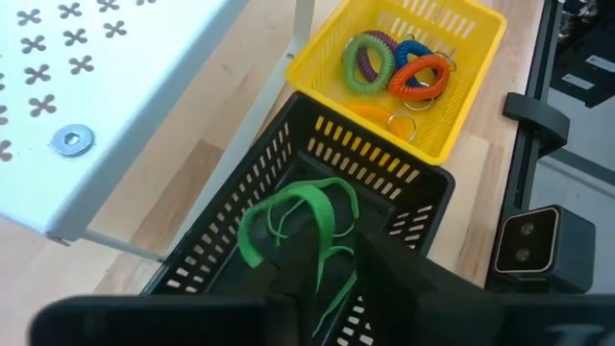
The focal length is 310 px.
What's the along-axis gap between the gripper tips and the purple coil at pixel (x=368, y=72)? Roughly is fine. Around 7 inches
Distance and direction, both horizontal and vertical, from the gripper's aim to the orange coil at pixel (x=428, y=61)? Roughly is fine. 3 inches to the right, then 2 inches up
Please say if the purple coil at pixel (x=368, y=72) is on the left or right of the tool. Right
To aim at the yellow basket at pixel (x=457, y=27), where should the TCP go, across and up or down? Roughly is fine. 4 inches to the right, then 3 inches up
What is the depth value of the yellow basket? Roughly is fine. Around 10 inches
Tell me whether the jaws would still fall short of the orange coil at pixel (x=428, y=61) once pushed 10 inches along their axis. No
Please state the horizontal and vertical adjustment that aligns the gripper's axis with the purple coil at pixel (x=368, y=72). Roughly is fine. 2 inches to the right, then 2 inches up
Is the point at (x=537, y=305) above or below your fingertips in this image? Below
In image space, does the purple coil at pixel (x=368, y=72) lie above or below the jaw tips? Above
